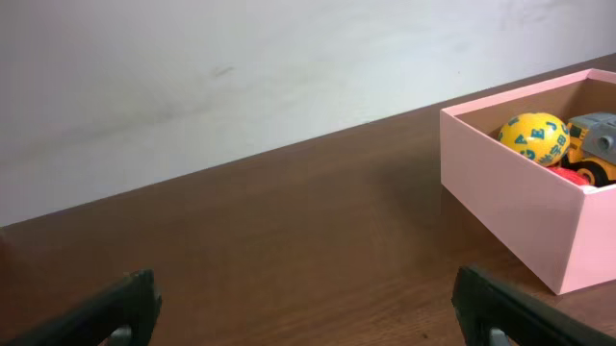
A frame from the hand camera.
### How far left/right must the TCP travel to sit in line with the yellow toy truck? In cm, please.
right: 29.5

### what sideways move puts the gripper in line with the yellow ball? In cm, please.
right: 24.0

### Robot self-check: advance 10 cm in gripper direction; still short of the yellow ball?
yes

